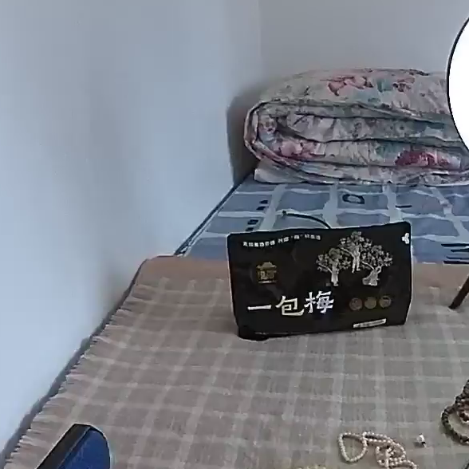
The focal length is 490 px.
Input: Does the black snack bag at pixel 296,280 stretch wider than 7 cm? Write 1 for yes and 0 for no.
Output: 1
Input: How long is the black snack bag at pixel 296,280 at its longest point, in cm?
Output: 23.4 cm.
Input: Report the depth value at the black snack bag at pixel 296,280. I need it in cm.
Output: 62.4 cm.
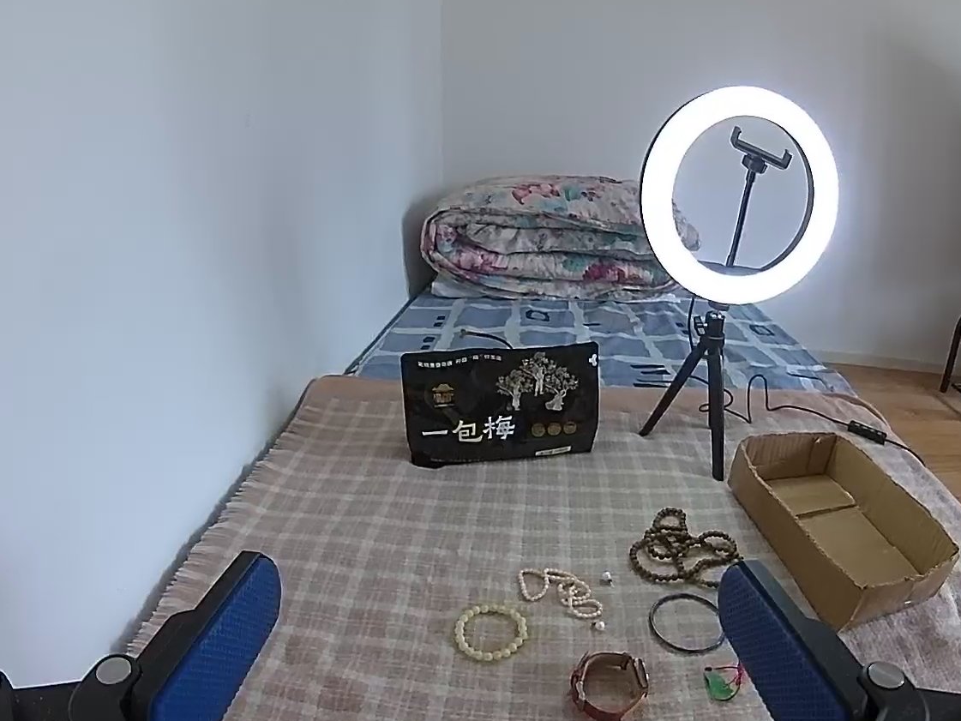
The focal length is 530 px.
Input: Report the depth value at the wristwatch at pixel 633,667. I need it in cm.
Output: 35.8 cm.
